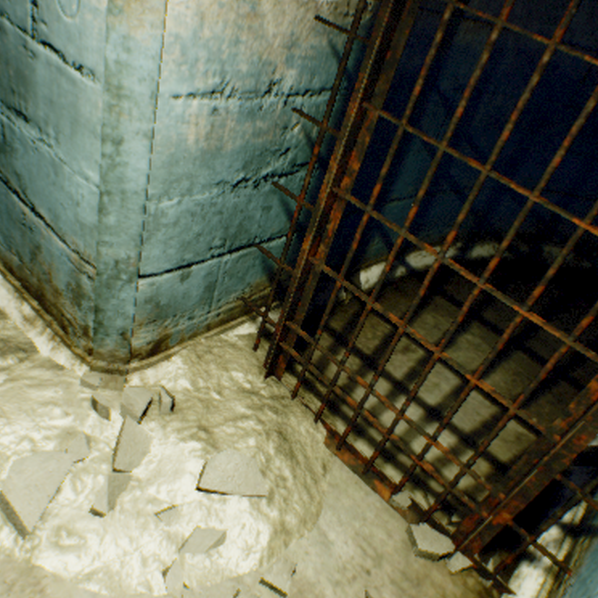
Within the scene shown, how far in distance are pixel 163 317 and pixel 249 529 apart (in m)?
0.88

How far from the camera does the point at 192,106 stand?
62.3 inches

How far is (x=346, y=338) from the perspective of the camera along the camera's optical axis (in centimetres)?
293

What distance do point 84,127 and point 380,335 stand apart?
6.52 ft

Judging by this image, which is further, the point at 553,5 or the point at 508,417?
the point at 553,5

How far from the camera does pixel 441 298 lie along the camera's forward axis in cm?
357

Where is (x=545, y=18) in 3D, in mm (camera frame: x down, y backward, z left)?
(-1574, -2953, -1392)

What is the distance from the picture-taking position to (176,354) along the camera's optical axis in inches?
89.4

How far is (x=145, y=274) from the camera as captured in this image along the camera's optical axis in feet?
6.14

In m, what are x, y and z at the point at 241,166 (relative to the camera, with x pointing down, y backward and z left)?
(-0.48, -1.91, 0.21)

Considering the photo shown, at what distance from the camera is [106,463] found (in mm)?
1838

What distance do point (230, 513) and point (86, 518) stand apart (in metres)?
0.48

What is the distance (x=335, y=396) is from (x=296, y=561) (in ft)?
2.87

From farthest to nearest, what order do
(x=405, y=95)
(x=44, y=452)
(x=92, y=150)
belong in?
(x=405, y=95), (x=44, y=452), (x=92, y=150)

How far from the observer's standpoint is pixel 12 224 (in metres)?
2.16

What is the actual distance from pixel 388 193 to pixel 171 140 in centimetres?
161

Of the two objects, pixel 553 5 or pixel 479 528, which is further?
pixel 553 5

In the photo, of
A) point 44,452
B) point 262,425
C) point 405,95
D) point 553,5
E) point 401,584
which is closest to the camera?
point 44,452

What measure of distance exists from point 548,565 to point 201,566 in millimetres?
1330

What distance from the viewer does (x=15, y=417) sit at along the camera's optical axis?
1761 mm

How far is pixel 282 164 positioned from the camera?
208 centimetres

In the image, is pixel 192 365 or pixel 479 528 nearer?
pixel 479 528

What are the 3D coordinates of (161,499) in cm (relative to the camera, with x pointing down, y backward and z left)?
(70, -178, 48)
